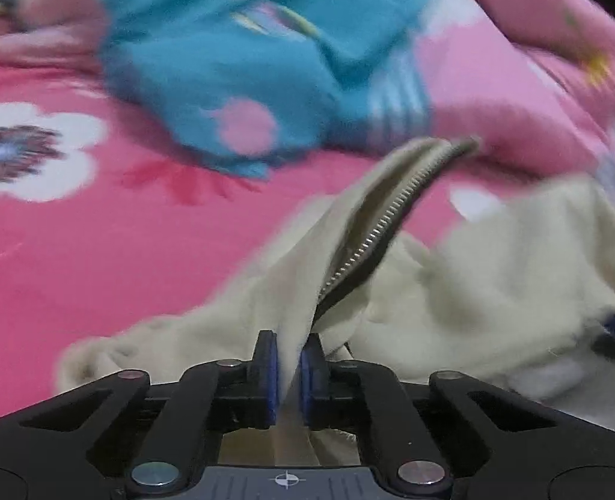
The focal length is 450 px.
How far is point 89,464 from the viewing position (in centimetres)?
6.3

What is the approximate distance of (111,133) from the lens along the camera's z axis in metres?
0.483

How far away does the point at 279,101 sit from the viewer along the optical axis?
48.7cm

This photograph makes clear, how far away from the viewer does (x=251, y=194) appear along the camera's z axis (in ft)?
1.465

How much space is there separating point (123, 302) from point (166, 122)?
0.252 metres

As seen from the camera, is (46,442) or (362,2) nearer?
(46,442)

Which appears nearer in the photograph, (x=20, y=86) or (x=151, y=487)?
(x=151, y=487)

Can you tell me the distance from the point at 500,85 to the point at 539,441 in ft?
2.058

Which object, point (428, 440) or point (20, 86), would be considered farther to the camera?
point (20, 86)

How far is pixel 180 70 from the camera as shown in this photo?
1.478ft

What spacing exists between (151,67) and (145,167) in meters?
0.119

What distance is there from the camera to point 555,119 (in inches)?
23.67

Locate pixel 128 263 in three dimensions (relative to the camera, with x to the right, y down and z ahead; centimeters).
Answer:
(-13.1, 1.0, 31.6)

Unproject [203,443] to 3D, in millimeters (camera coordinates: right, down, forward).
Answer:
(-19, 35, 76)

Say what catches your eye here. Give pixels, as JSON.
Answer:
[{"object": "metal zipper", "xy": [383, 222]}, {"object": "beige zip-up jacket", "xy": [498, 276]}]

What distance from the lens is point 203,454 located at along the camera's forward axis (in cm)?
7.4

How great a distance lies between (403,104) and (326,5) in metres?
0.222

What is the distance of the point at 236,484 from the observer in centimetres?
6.4
